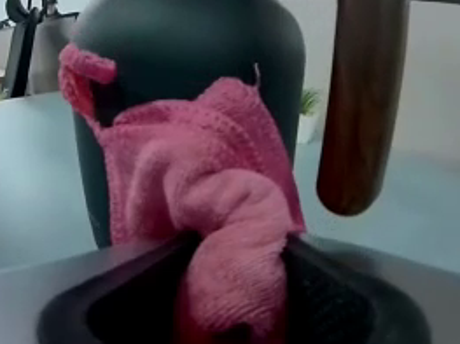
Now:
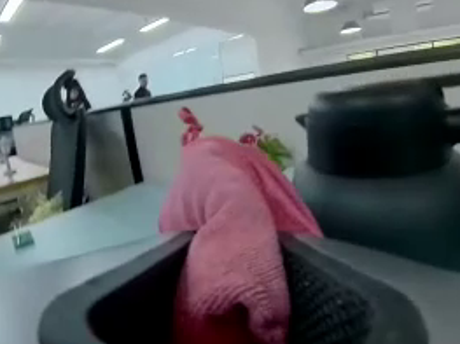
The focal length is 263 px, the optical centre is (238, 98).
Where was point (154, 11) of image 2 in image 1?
out of view
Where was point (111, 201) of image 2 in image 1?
[43, 98]
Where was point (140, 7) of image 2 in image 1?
out of view
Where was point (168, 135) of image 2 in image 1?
hidden
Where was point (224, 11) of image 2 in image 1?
out of view
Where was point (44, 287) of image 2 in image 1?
on the gripper
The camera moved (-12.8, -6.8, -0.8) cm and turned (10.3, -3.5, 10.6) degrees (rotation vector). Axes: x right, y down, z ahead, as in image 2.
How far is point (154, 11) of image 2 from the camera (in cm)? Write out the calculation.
Same point in image 1: out of view, so can't triangulate
Depth by eye ≈ 307.7 cm
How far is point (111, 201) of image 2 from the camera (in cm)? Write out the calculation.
Same point in image 1: (43, 98)
Lens distortion: too large to triangulate
Depth by eye ≈ 63.1 cm
